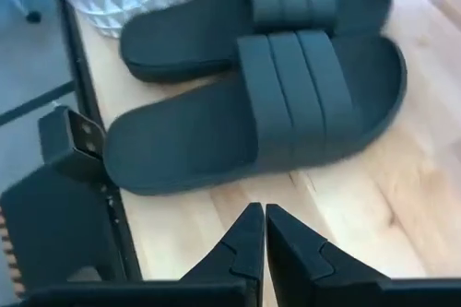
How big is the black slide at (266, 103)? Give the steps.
True span: about 22.6 cm
Endpoints: (108, 133), (406, 77)
Span in the image = sqrt((406 - 108)^2 + (133 - 77)^2) = 303 px
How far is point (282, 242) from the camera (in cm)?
7.7
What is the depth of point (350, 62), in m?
0.231
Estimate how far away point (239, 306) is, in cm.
3.6
